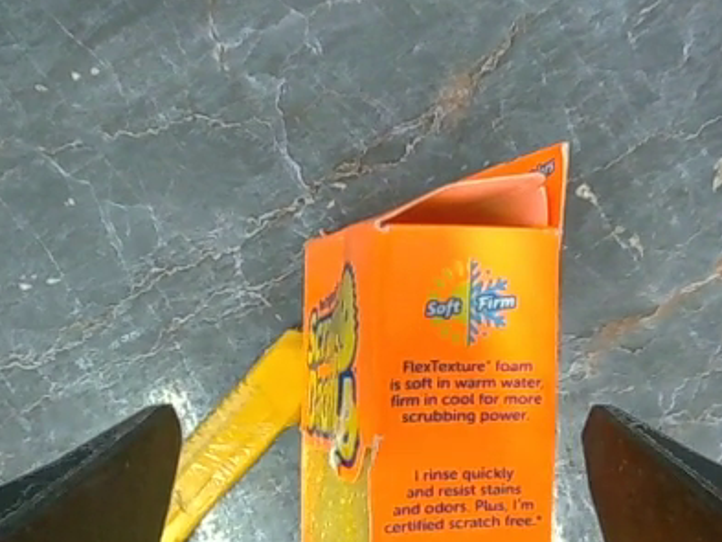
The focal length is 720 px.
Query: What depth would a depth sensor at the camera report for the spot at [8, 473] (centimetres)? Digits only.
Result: 26.3
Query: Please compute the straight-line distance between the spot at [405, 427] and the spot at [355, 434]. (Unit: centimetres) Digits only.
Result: 1.6
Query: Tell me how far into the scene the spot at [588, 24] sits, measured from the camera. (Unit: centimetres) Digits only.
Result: 25.2
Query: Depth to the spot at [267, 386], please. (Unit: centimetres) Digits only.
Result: 25.2
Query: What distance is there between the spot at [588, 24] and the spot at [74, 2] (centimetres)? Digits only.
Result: 18.2
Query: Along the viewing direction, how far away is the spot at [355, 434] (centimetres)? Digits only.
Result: 15.5
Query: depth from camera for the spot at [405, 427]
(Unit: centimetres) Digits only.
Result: 14.3
